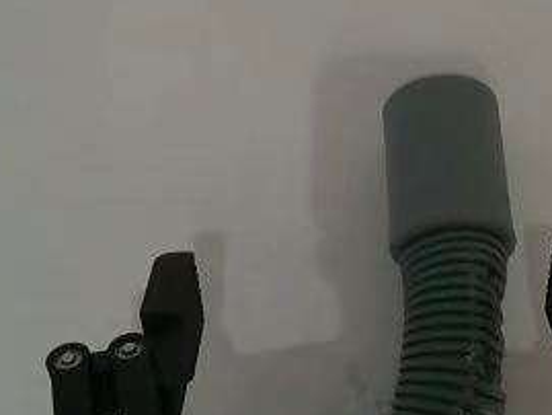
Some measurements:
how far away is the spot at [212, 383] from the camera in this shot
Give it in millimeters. approximately 203 millimeters
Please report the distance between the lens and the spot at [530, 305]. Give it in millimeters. approximately 192 millimeters
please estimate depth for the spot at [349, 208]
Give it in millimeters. approximately 212 millimeters
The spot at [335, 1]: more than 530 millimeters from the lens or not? no
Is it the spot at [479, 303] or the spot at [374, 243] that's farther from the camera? the spot at [374, 243]
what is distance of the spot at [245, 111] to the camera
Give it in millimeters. approximately 230 millimeters
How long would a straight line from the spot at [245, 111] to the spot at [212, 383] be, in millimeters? approximately 76 millimeters
